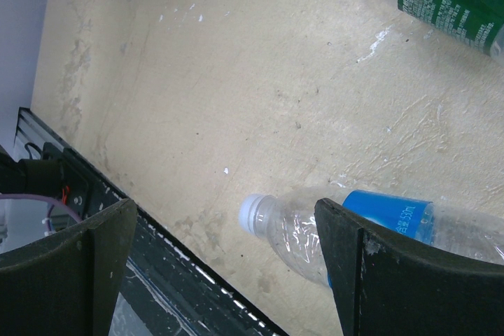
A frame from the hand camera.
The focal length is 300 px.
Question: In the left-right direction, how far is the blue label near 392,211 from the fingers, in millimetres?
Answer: right: 87

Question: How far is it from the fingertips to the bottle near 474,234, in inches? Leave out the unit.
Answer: 5.7

